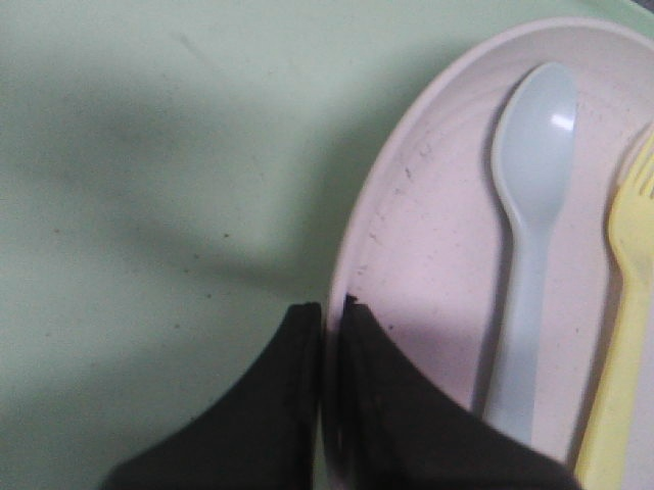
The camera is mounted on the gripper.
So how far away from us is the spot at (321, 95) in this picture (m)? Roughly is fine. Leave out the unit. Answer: 0.16
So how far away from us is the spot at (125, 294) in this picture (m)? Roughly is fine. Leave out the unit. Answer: 0.12
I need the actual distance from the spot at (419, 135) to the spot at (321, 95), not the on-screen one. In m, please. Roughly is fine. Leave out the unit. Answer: 0.03
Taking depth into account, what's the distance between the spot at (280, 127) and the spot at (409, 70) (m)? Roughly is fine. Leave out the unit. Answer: 0.06
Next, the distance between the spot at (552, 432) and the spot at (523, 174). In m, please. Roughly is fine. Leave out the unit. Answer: 0.09
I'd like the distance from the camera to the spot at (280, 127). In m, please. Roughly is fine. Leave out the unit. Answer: 0.15
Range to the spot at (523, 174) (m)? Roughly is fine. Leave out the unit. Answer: 0.17
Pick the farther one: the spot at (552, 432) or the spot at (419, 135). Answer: spot at (552, 432)
